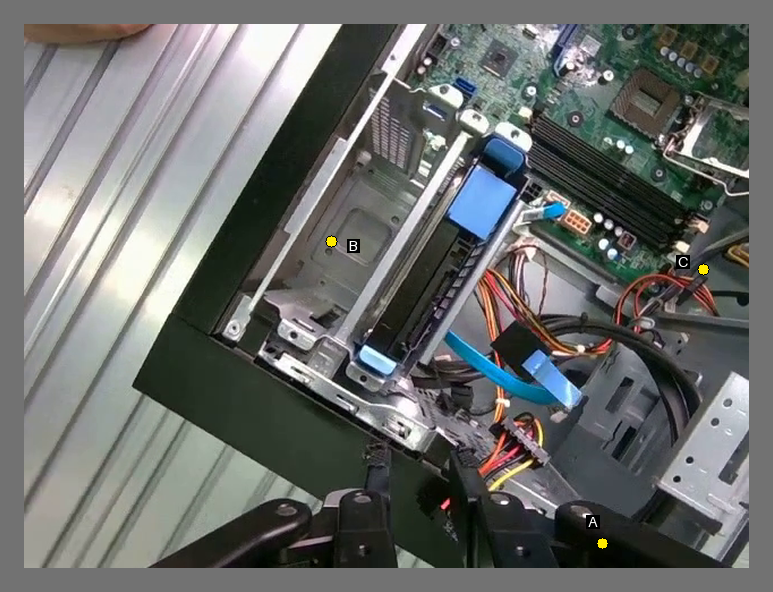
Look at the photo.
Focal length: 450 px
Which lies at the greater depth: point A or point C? point C
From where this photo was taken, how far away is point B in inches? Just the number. 13.7
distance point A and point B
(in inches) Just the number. 11.2
